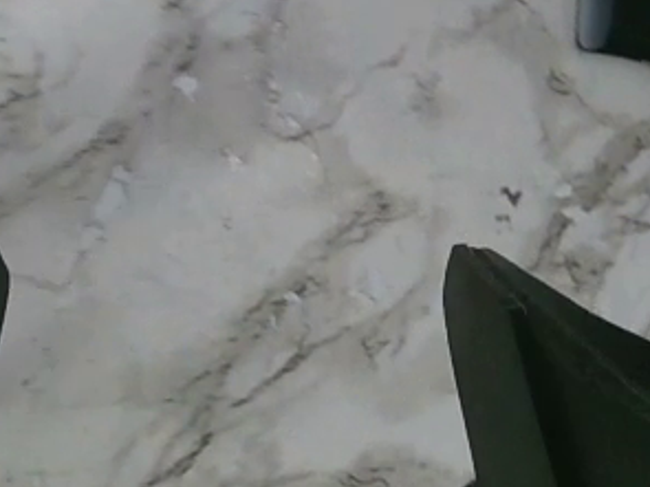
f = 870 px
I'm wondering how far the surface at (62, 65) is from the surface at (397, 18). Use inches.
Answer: 4.5 in
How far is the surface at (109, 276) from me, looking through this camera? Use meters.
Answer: 0.252 m
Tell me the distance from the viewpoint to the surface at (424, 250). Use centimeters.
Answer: 30.8 cm
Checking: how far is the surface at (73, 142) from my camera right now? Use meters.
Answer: 0.241 m
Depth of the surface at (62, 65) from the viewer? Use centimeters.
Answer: 23.6 cm
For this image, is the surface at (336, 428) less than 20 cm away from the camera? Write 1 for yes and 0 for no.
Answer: 0
